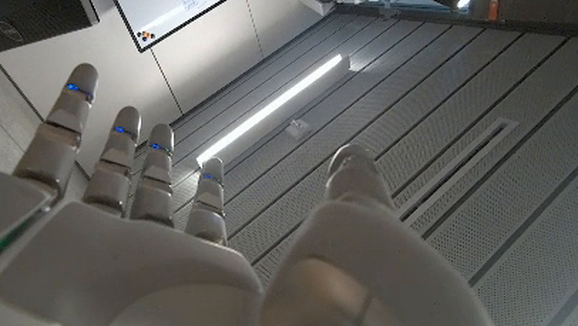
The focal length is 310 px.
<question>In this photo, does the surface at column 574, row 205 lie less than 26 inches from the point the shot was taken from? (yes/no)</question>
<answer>No.</answer>
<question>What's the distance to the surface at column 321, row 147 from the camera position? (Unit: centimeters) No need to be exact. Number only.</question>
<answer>190</answer>
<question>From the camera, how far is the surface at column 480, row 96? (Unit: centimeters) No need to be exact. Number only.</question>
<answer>193</answer>
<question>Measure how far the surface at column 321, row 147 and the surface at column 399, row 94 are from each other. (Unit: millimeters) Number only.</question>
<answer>584</answer>
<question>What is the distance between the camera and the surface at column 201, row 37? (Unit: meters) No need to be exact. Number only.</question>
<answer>2.31</answer>
